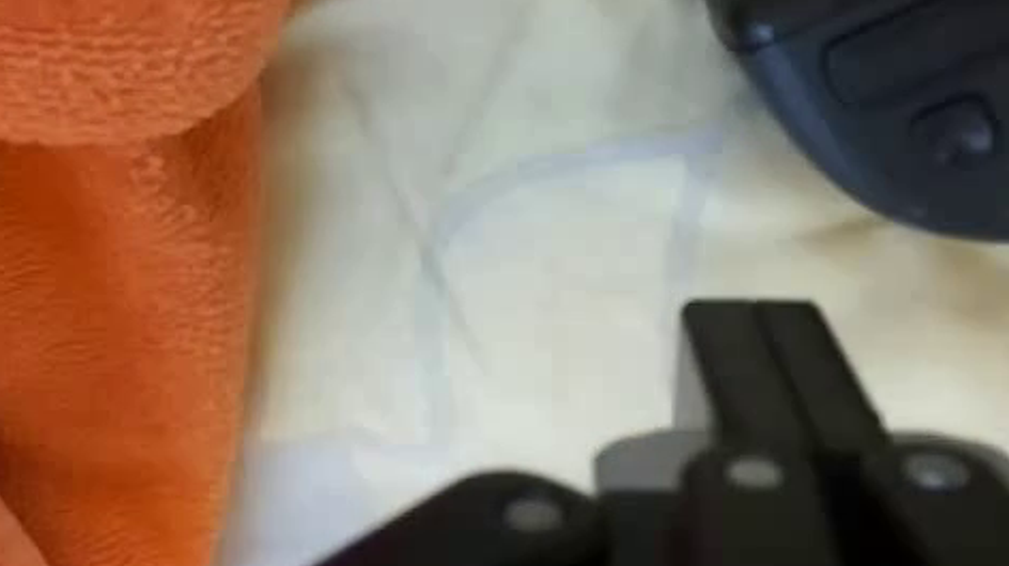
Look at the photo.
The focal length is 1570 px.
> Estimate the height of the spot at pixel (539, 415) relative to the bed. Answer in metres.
Its height is 0.000 meters.
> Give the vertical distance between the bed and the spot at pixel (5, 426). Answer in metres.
It's 0.028 meters up.
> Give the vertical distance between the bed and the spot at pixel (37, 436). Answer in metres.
It's 0.026 meters up.
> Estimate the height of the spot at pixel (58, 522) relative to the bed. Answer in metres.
Its height is 0.027 meters.
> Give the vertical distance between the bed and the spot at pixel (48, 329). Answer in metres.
Its height is 0.026 meters.
